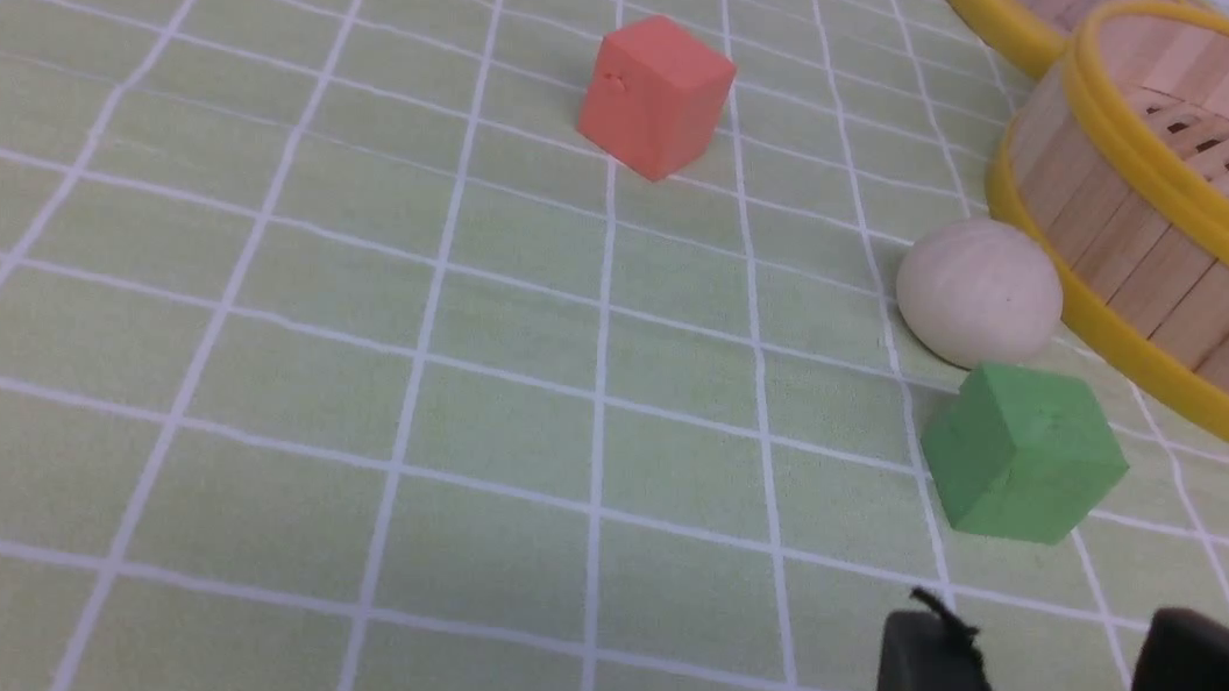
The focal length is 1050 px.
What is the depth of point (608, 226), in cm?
33.4
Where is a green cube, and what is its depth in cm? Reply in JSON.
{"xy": [1024, 457], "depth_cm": 27.4}
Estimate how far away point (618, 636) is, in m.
0.237
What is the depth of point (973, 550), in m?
0.293
